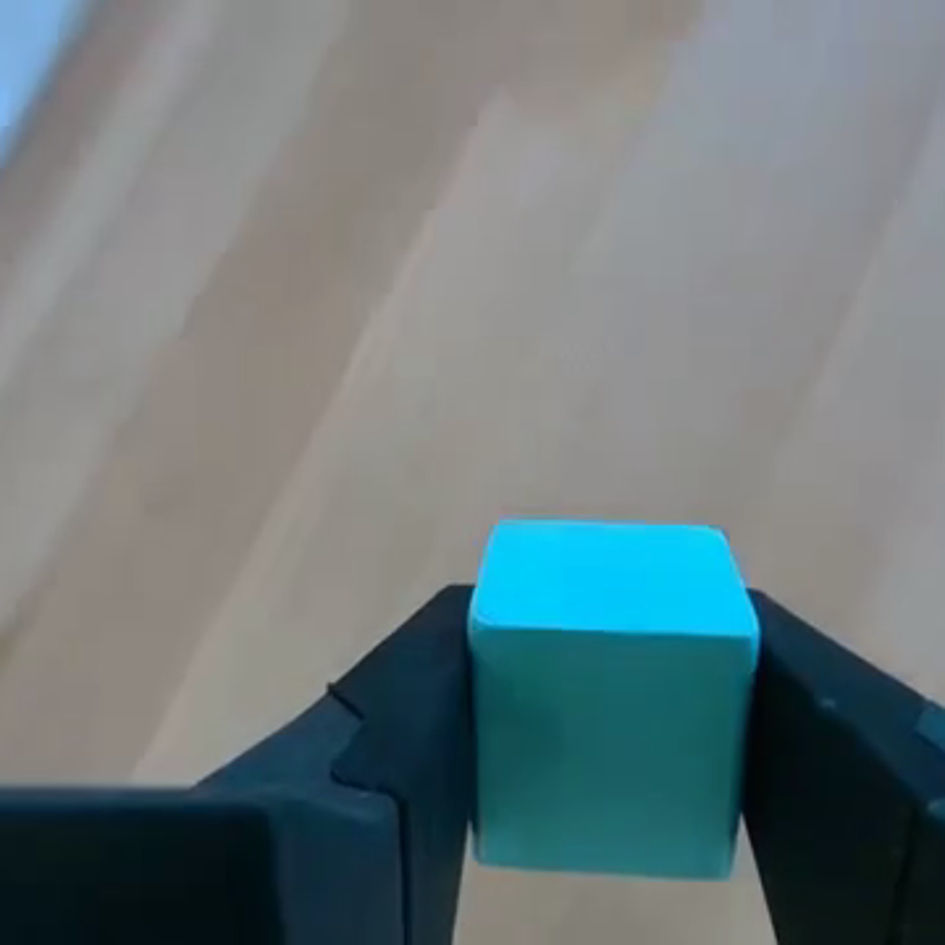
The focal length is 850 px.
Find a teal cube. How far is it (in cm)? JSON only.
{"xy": [615, 689], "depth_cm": 8.8}
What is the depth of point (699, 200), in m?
0.303
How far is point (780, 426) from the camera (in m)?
0.306
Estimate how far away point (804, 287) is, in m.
0.310
